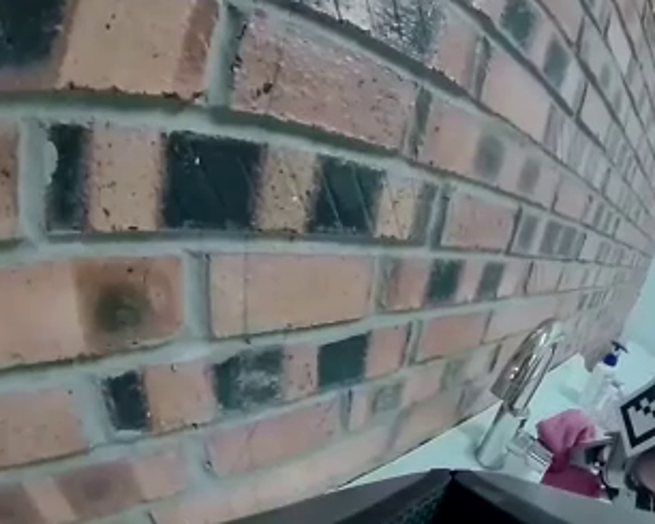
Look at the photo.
The scene depth at the spot at pixel (422, 122) is twenty-one centimetres.
The depth of the spot at pixel (322, 465) is twenty-seven centimetres.
From the lens, the spot at pixel (326, 435) is about twenty-six centimetres away.
Along the camera's viewing axis, the spot at pixel (645, 227) is sixty-eight centimetres out.
The spot at pixel (512, 394) sits twenty-three centimetres from the camera.
The camera is separated from the spot at pixel (330, 37) by sixteen centimetres.
The estimated depth of the spot at pixel (602, 101) from the camera is thirty-one centimetres.
